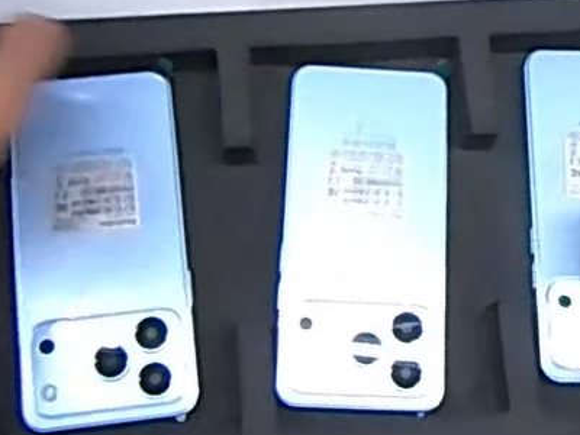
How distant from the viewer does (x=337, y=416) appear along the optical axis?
39.4cm

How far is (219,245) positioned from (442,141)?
116 millimetres

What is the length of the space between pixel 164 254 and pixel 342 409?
4.14 inches

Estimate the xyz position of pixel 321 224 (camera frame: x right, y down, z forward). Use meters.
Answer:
(0.015, 0.003, 0.414)

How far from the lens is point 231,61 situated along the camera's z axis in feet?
1.39

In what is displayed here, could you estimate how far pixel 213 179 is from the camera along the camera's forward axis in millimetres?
418

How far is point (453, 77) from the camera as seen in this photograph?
0.43 m

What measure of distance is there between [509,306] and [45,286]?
205 millimetres

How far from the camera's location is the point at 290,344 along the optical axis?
1.308 feet

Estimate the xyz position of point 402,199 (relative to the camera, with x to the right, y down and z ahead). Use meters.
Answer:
(0.053, -0.008, 0.418)

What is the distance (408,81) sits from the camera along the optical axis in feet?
1.41

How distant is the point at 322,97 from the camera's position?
426 millimetres

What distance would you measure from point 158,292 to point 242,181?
0.06 meters

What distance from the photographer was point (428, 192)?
419 mm

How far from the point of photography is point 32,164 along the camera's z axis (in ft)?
1.38

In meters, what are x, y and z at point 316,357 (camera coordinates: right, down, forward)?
(0.012, 0.062, 0.398)

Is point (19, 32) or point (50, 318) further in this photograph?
point (50, 318)

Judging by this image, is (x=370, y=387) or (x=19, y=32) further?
(x=370, y=387)

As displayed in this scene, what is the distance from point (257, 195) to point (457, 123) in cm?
10.1

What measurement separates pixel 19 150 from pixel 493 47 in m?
0.22
